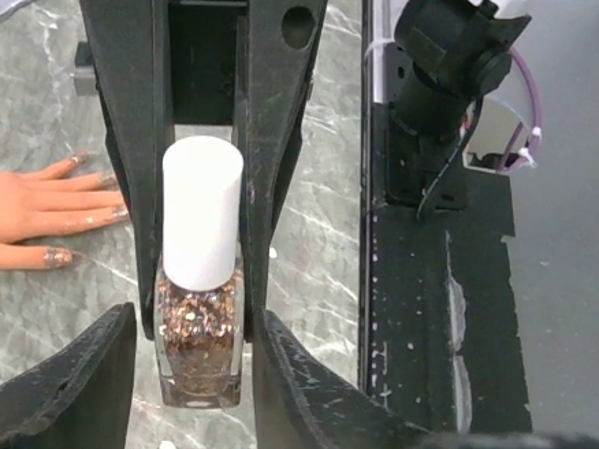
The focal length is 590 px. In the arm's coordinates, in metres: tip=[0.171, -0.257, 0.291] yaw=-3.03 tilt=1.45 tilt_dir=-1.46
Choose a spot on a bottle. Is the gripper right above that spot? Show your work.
Bottle: pixel (197, 274)
Going straight down, the gripper lands at: (194, 320)
Error right in the picture ≈ 0.001 m
Error up in the picture ≈ -0.001 m
Picture right, in the arm's axes = (cos(yaw), sin(yaw)) = (cos(-3.03), sin(-3.03)) = (-0.994, -0.111)
Picture up, in the arm's axes = (-sin(yaw), cos(yaw)) = (0.111, -0.994)
Move = error right × picture right + error up × picture up = 0.001 × (-0.994, -0.111) + (-0.001) × (0.111, -0.994) = (-0.001, 0.001) m
Target = tip + move = (0.171, -0.257) + (-0.001, 0.001) = (0.170, -0.256) m
Distance to move = √((-0.001)² + 0.001²) = 0.001 m
Lined up (within 0.02 m)? 0.001 < 0.02, so yes
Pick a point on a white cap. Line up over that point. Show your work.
White cap: pixel (201, 158)
Going straight down, the gripper lands at: (194, 320)
Error right in the picture ≈ 0.001 m
Error up in the picture ≈ 0.011 m
Picture right, in the arm's axes = (cos(yaw), sin(yaw)) = (cos(-3.03), sin(-3.03)) = (-0.994, -0.111)
Picture up, in the arm's axes = (-sin(yaw), cos(yaw)) = (0.111, -0.994)
Move = error right × picture right + error up × picture up = 0.001 × (-0.994, -0.111) + 0.011 × (0.111, -0.994) = (0.000, -0.011) m
Target = tip + move = (0.171, -0.257) + (0.000, -0.011) = (0.171, -0.268) m
Distance to move = √(0.000² + (-0.011)²) = 0.011 m
Lined up before moving (within 0.02 m)? 0.011 < 0.02, so yes
